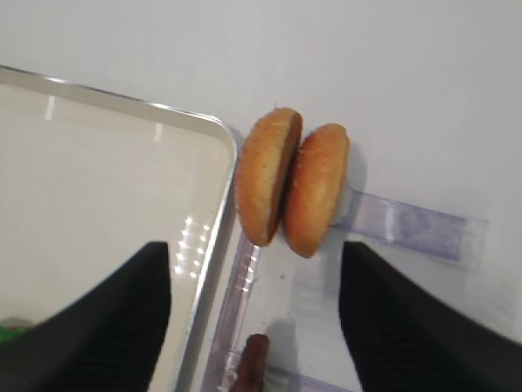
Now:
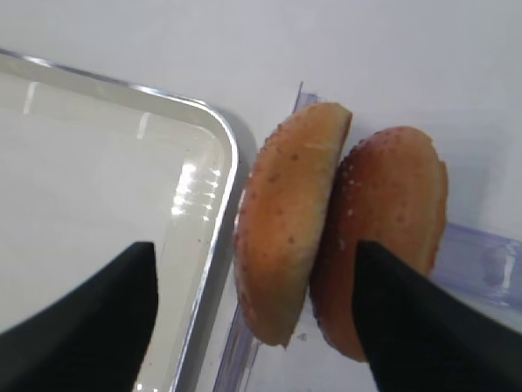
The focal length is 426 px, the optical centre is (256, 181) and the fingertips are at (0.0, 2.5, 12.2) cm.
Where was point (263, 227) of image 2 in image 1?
[249, 163]
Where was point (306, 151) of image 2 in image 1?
[272, 126]
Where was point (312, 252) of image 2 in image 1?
[274, 172]
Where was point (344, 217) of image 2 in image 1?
[296, 168]
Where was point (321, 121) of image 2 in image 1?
[280, 113]
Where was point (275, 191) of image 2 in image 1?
[256, 145]
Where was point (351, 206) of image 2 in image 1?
[299, 162]
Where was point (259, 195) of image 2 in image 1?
[248, 149]
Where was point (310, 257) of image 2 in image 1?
[274, 176]
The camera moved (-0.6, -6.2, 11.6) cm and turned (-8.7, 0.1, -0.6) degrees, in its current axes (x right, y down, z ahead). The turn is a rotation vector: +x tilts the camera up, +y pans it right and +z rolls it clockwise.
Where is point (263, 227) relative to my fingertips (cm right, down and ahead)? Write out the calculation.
Same point in image 1: (249, 163)
Lens distortion: small
Without the rotation = (249, 163) rotated by (8.7, -0.1, 0.6) degrees = (249, 97)
Parallax in y = 97 - 227 = -130 px
Pixels from centre = 97 - 181 = -84 px
Depth = (focal length * move down - pixels from centre * move ahead) / parallax = (426 * (-6.2) - (-84) * 11.6) / (-130) = (-2641.2 - (-974.4)) / (-130) = -1666.8 / (-130) = 12.8 cm
Right of the camera = (x - centre x) * depth / focal length = (263 - 256) * 12.8 / 426 = 0.2 cm
Down from the camera = (y - centre y) * depth / focal length = (227 - 181) * 12.8 / 426 = 1.4 cm
From the fingertips = (right, down, depth) - fingertips = (0.2, 1.4, 12.8) - (0.0, 2.5, 12.2) = (0.2, -1.1, 0.6) cm
Between the fingers? maybe
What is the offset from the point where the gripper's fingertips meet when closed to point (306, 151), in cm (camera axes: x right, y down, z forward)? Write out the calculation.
Same point in image 1: (272, 126)
Lens distortion: small
Without the rotation = (272, 126) rotated by (8.7, -0.1, 0.6) degrees = (273, 59)
Parallax in y = 59 - 151 = -92 px
Pixels from centre = 59 - 181 = -122 px
Depth = (focal length * move down - pixels from centre * move ahead) / parallax = (426 * (-6.2) - (-122) * 11.6) / (-92) = (-2641.2 - (-1415.2)) / (-92) = -1226 / (-92) = 13.3 cm
Right of the camera = (x - centre x) * depth / focal length = (306 - 256) * 13.3 / 426 = 1.6 cm
Down from the camera = (y - centre y) * depth / focal length = (151 - 181) * 13.3 / 426 = -0.9 cm
From the fingertips = (right, down, depth) - fingertips = (1.6, -0.9, 13.3) - (0.0, 2.5, 12.2) = (1.6, -3.4, 1.1) cm
Between the fingers? no
